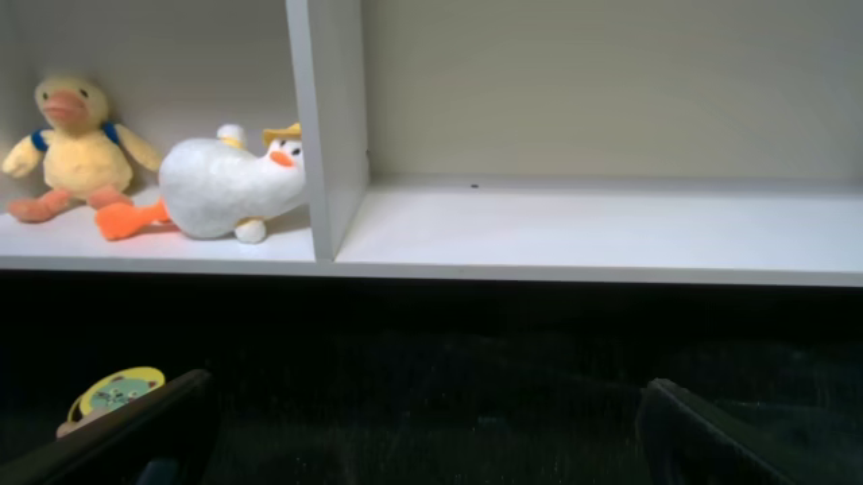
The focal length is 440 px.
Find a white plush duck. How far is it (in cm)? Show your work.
Position in the image: (221, 189)
Endpoints: (199, 139), (201, 238)
Size in the image = sqrt((201 - 199)^2 + (238 - 139)^2) = 99 px
Real size ≈ 7.3 cm
Distance = focal length * real size / size in the image = 440 * 7.3 / 99 = 32.4 cm
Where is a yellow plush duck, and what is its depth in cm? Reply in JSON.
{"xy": [68, 142], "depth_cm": 37.9}
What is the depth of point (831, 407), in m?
0.307
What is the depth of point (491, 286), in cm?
44.3
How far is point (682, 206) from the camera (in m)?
0.405
